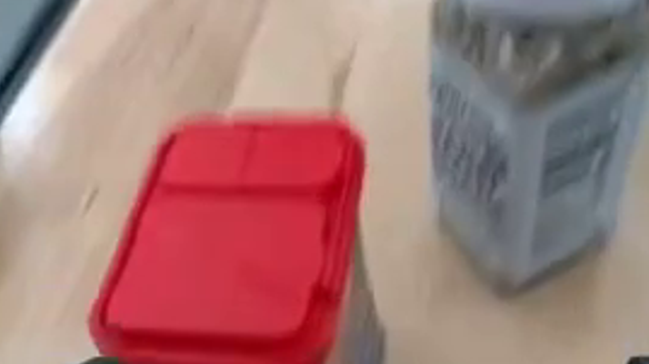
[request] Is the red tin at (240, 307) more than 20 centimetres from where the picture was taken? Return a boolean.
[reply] false
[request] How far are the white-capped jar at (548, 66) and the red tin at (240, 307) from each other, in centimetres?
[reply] 9 centimetres
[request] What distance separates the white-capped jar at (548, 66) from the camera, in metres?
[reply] 0.17 metres
